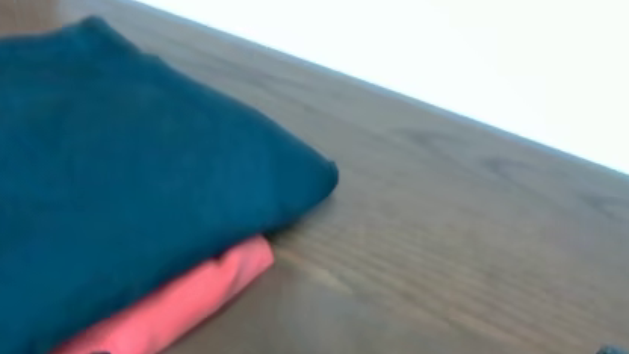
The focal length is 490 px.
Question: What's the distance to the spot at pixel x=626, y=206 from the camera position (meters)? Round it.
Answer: It's about 0.50 meters away.

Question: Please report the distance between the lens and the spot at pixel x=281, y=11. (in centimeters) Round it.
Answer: The depth is 61 centimeters.

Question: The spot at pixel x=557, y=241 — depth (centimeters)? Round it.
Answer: Around 42 centimeters.

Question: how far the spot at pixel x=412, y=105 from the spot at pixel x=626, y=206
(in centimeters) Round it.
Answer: Roughly 26 centimeters in a straight line.

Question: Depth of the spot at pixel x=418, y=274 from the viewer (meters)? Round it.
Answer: Maybe 0.35 meters.

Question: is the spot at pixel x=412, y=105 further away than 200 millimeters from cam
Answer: Yes.

